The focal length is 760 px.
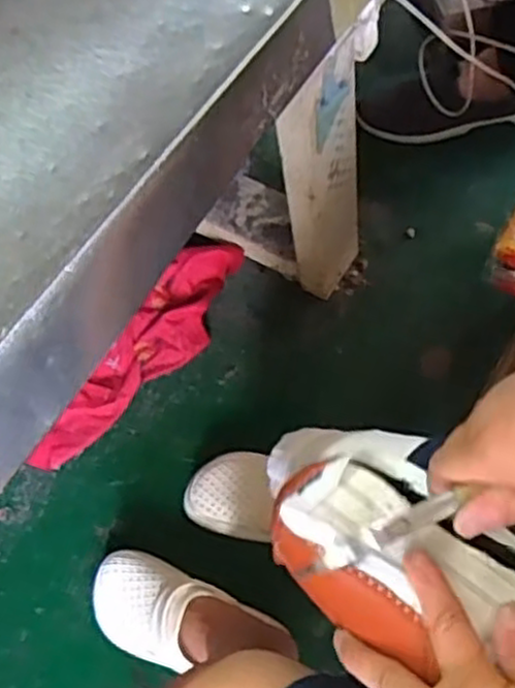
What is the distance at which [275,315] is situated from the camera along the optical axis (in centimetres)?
117.7

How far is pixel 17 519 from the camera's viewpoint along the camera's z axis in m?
1.068

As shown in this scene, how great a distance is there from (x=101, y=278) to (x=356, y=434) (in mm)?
242

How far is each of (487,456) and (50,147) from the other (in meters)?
0.283

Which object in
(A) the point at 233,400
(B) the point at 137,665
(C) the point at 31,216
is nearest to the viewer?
(C) the point at 31,216

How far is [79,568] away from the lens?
1.032 m

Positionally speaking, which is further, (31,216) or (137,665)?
(137,665)

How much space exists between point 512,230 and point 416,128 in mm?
797

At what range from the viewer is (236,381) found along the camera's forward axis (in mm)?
1135

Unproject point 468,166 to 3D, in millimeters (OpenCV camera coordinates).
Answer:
(361, -302, 1291)

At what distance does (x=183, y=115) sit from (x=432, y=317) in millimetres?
833

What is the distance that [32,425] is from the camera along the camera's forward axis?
0.382 metres

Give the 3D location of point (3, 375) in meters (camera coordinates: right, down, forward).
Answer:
(-0.118, 0.015, 0.368)

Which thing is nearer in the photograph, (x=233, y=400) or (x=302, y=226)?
(x=302, y=226)

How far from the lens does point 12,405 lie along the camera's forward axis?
374 mm

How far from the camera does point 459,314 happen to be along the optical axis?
46.82 inches

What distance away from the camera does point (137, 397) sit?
3.709 feet

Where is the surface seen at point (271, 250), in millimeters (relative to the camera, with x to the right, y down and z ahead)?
(23, -136, 1123)

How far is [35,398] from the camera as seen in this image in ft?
1.248

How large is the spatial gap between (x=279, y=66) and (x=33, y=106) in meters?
0.140

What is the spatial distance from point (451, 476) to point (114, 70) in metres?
0.292

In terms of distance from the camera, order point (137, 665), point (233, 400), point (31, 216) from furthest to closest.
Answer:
point (233, 400), point (137, 665), point (31, 216)

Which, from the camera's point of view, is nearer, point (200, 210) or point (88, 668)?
point (200, 210)
